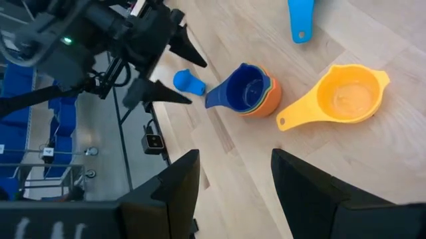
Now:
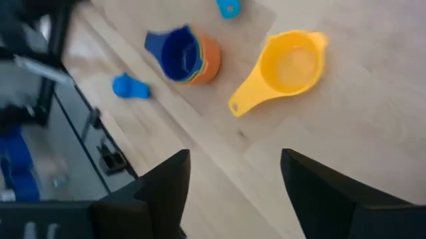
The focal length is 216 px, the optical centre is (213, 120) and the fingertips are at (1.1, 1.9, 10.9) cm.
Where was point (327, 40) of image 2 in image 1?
[388, 80]
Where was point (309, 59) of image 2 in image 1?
[367, 95]
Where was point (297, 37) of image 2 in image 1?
[360, 71]
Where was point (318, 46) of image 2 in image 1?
[379, 83]
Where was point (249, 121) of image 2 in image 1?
[291, 138]
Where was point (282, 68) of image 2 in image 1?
[338, 97]
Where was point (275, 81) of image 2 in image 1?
[328, 107]
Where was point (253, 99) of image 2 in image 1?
[302, 118]
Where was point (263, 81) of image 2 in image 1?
[316, 103]
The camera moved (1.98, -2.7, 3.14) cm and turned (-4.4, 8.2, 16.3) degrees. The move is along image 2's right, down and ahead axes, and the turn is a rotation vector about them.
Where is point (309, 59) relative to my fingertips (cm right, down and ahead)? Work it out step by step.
Same point in image 1: (367, 95)
Lens distortion: small
With the camera's turn undone = (367, 95) rotated by (4.4, -8.2, -16.3) degrees = (313, 45)
Shift in y = 45 - 59 = -14 px
Pixels from centre = 45 - 120 = -75 px
Depth = (focal length * move down - pixels from centre * move ahead) / shift = (216 * (-2.7) - (-75) * 3.14) / (-14) = (-583.2 - (-235.5)) / (-14) = -347.7 / (-14) = 24.8 cm
Right of the camera = (x - centre x) * depth / focal length = (309 - 213) * 24.8 / 216 = 11.0 cm
Down from the camera = (y - centre y) * depth / focal length = (59 - 120) * 24.8 / 216 = -7.0 cm
From the fingertips = (right, down, depth) - fingertips = (11.0, -7.0, 24.8) - (1.1, 1.9, 10.9) = (9.9, -8.9, 13.9) cm
Between the fingers? no
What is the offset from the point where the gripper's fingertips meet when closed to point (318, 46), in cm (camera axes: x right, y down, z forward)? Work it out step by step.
Same point in image 1: (379, 83)
Lens distortion: small
With the camera's turn undone = (379, 83) rotated by (4.4, -8.2, -16.3) degrees = (320, 32)
Shift in y = 32 - 46 = -14 px
Pixels from centre = 32 - 120 = -88 px
Depth = (focal length * move down - pixels from centre * move ahead) / shift = (216 * (-2.7) - (-88) * 3.14) / (-14) = (-583.2 - (-276.32)) / (-14) = -306.88 / (-14) = 21.9 cm
Right of the camera ~ 10.7 cm
Down from the camera ~ -7.7 cm
From the fingertips = (right, down, depth) - fingertips = (10.7, -7.7, 21.9) - (1.1, 1.9, 10.9) = (9.6, -9.6, 11.0) cm
Between the fingers? no
